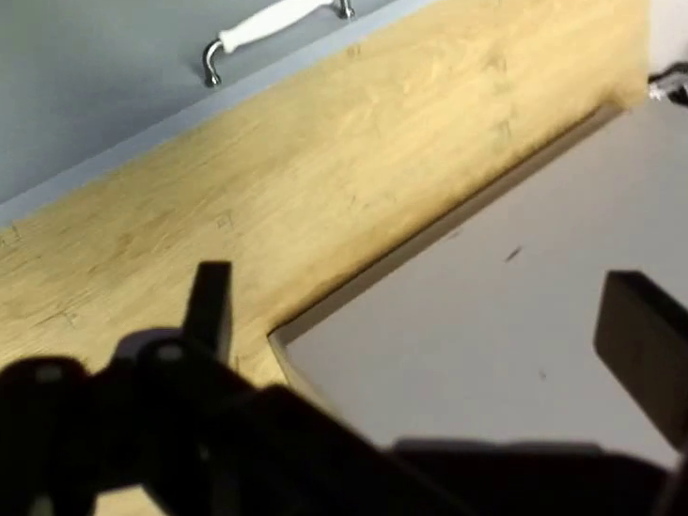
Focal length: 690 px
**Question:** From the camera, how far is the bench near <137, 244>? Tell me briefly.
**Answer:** Approximately 0.431 m.

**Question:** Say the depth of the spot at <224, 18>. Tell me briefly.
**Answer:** About 0.605 m.

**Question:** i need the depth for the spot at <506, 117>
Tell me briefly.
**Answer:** 0.561 m, roughly.

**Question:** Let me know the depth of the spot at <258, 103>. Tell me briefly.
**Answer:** Estimated at 0.434 m.

